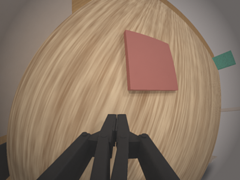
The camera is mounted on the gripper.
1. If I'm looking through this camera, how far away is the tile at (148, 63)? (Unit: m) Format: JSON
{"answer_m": 0.139}
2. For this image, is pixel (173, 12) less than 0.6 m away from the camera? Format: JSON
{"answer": true}
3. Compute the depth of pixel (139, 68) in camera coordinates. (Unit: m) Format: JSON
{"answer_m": 0.132}
